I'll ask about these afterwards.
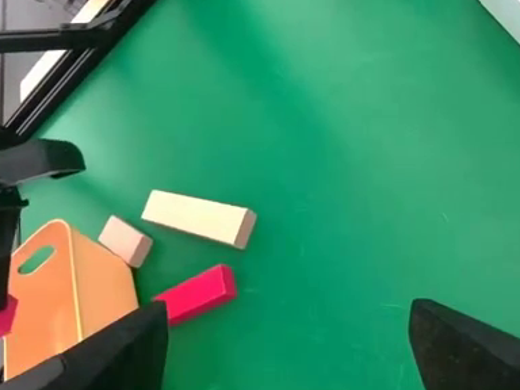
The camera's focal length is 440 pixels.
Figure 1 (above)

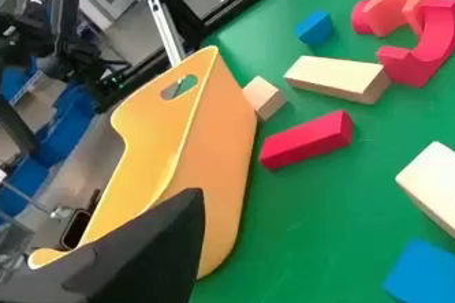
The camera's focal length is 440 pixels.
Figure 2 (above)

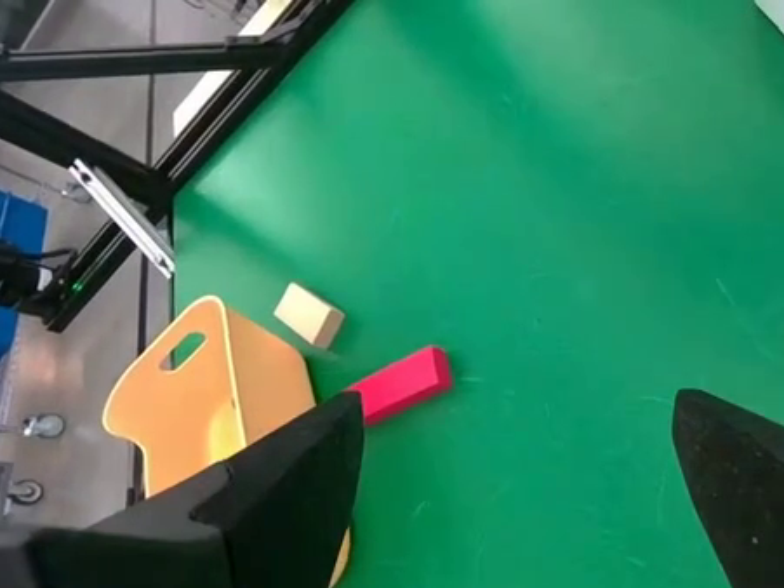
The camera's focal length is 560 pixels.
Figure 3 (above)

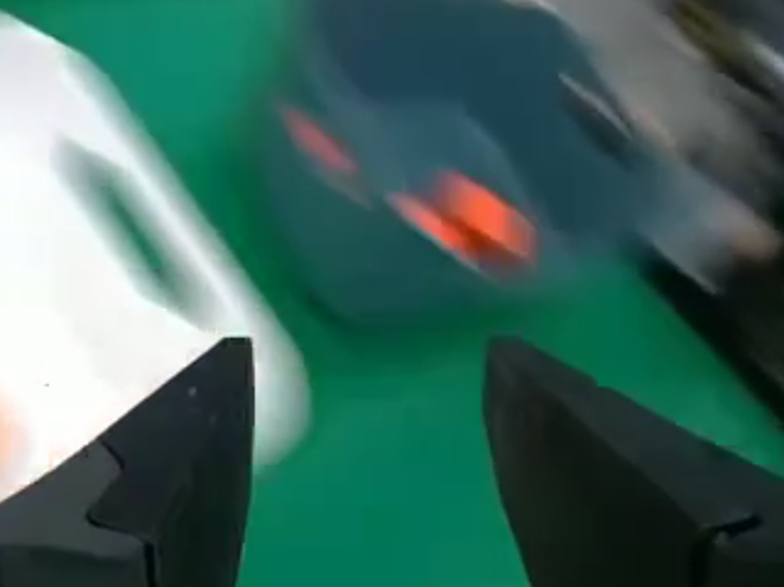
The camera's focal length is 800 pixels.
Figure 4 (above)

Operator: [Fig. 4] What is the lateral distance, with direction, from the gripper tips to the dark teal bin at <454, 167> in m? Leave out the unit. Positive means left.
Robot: -0.072
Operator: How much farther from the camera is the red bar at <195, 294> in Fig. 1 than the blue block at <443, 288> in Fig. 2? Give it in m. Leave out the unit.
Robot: 0.143
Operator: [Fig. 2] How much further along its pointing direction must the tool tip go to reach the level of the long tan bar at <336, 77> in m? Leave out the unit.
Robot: 0.253
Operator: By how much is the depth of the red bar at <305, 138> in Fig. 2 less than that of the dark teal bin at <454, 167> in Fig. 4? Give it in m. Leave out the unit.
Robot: 0.082
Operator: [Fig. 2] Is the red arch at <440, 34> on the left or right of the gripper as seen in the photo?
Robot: right
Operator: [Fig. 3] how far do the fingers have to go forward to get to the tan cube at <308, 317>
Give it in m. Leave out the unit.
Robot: 0.281
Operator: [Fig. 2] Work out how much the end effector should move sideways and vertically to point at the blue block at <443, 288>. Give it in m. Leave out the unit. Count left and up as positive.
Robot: (-0.055, -0.074)
